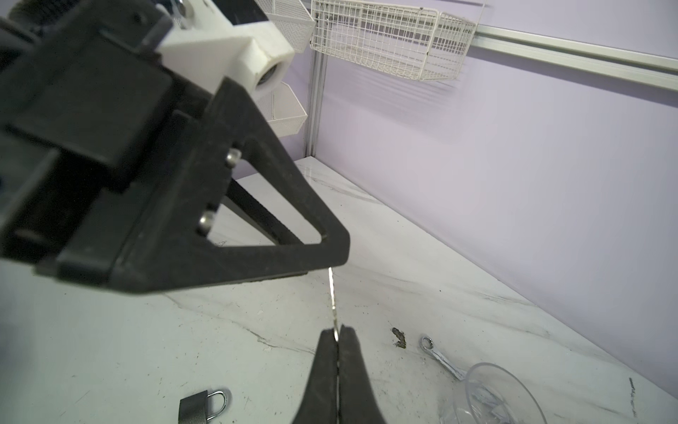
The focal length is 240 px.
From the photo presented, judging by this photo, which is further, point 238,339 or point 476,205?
point 476,205

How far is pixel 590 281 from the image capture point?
427mm

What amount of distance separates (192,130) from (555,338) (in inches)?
24.36

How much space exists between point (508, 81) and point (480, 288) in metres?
0.37

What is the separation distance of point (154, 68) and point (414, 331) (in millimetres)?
445

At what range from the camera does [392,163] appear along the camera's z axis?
0.64m

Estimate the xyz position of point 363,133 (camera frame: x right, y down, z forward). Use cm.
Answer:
(8.2, -19.1, 67.9)

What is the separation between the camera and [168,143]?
6.6 centimetres

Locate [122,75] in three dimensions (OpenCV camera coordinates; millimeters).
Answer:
(-51, -29, 57)

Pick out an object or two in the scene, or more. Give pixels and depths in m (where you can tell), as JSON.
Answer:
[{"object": "black padlock", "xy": [201, 405], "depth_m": 0.275}, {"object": "thin silver key", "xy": [332, 293]}]

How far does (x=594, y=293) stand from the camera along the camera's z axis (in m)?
0.43

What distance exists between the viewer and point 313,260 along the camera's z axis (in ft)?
0.31

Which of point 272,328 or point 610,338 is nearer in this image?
point 272,328

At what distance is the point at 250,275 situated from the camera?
74mm

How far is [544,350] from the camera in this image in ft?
1.34

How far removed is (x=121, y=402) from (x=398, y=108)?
2.193 feet

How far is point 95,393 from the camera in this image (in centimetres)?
27.6

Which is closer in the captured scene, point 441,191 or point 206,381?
point 206,381
